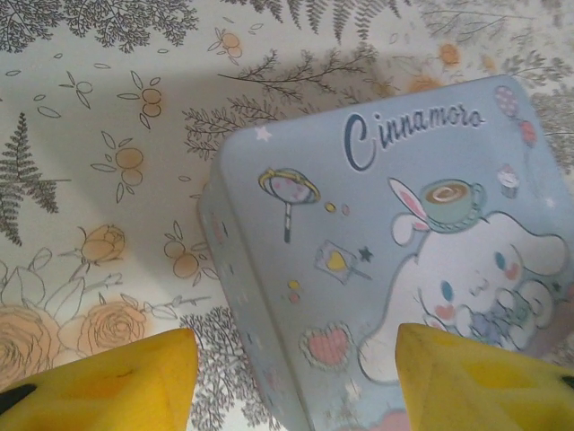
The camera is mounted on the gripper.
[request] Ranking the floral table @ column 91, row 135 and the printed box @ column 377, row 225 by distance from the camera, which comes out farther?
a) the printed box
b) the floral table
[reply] b)
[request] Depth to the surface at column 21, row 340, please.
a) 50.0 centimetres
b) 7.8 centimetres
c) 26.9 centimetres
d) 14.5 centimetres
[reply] d)
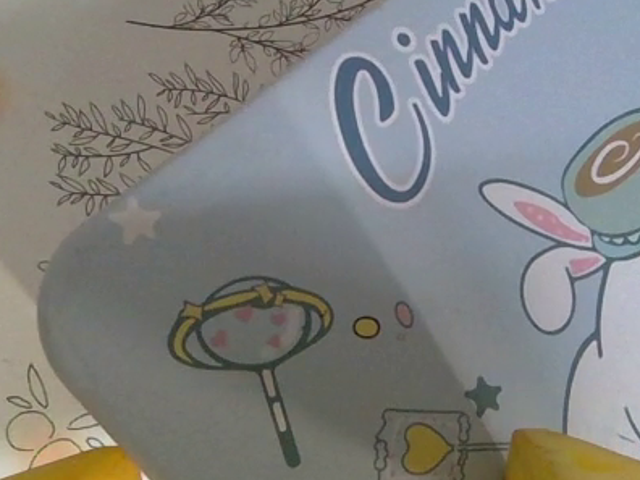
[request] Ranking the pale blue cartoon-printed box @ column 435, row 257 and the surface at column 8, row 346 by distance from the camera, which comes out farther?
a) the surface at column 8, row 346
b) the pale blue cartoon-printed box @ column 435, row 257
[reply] a)
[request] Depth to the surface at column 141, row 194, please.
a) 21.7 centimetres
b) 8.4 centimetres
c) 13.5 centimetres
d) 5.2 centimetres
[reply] b)
